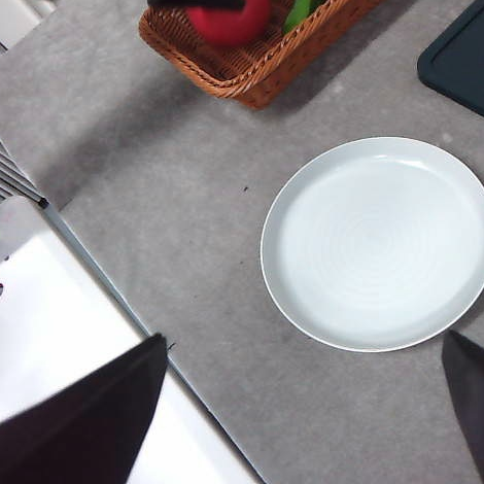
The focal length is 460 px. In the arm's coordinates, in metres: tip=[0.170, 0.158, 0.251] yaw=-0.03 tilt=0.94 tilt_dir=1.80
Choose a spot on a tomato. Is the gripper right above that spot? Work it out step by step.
Tomato: pixel (225, 28)
Where the gripper would land: (412, 444)
Error right in the image ≈ -0.139 m
Error up in the image ≈ 0.382 m
Image right, in the arm's axes = (cos(yaw), sin(yaw)) = (cos(-0.03), sin(-0.03)) = (1.000, -0.030)
Image up, in the arm's axes = (-sin(yaw), cos(yaw)) = (0.030, 1.000)
Move = error right × image right + error up × image up = -0.139 × (1.000, -0.030) + 0.382 × (0.030, 1.000) = (-0.128, 0.386) m
Goal = tip + move = (0.170, 0.158) + (-0.128, 0.386) = (0.042, 0.544) m
Length of the move = √((-0.128)² + 0.386²) = 0.407 m
Lined up (within 0.02 m)? 0.407 ≥ 0.02, so no
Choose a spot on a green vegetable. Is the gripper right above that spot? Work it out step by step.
Green vegetable: pixel (307, 5)
Where the gripper would land: (412, 444)
Error right in the image ≈ -0.055 m
Error up in the image ≈ 0.399 m
Image right, in the arm's axes = (cos(yaw), sin(yaw)) = (cos(-0.03), sin(-0.03)) = (1.000, -0.030)
Image up, in the arm's axes = (-sin(yaw), cos(yaw)) = (0.030, 1.000)
Move = error right × image right + error up × image up = -0.055 × (1.000, -0.030) + 0.399 × (0.030, 1.000) = (-0.043, 0.401) m
Goal = tip + move = (0.170, 0.158) + (-0.043, 0.401) = (0.127, 0.559) m
Length of the move = √((-0.043)² + 0.401²) = 0.403 m
Lined up (within 0.02 m)? 0.403 ≥ 0.02, so no
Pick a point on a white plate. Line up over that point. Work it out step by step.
White plate: pixel (380, 234)
Where the gripper would land: (412, 444)
Error right in the image ≈ -0.008 m
Error up in the image ≈ 0.156 m
Image right, in the arm's axes = (cos(yaw), sin(yaw)) = (cos(-0.03), sin(-0.03)) = (1.000, -0.030)
Image up, in the arm's axes = (-sin(yaw), cos(yaw)) = (0.030, 1.000)
Move = error right × image right + error up × image up = -0.008 × (1.000, -0.030) + 0.156 × (0.030, 1.000) = (-0.003, 0.156) m
Goal = tip + move = (0.170, 0.158) + (-0.003, 0.156) = (0.167, 0.314) m
Length of the move = √((-0.003)² + 0.156²) = 0.156 m
Lined up before moving (within 0.02 m)? 0.156 ≥ 0.02, so no
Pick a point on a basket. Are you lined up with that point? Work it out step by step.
Basket: pixel (251, 72)
Where the gripper would land: (412, 444)
Error right in the image ≈ -0.103 m
Error up in the image ≈ 0.303 m
Image right, in the arm's axes = (cos(yaw), sin(yaw)) = (cos(-0.03), sin(-0.03)) = (1.000, -0.030)
Image up, in the arm's axes = (-sin(yaw), cos(yaw)) = (0.030, 1.000)
Move = error right × image right + error up × image up = -0.103 × (1.000, -0.030) + 0.303 × (0.030, 1.000) = (-0.094, 0.306) m
Goal = tip + move = (0.170, 0.158) + (-0.094, 0.306) = (0.076, 0.464) m
Length of the move = √((-0.094)² + 0.306²) = 0.320 m
Lined up (within 0.02 m)? 0.320 ≥ 0.02, so no
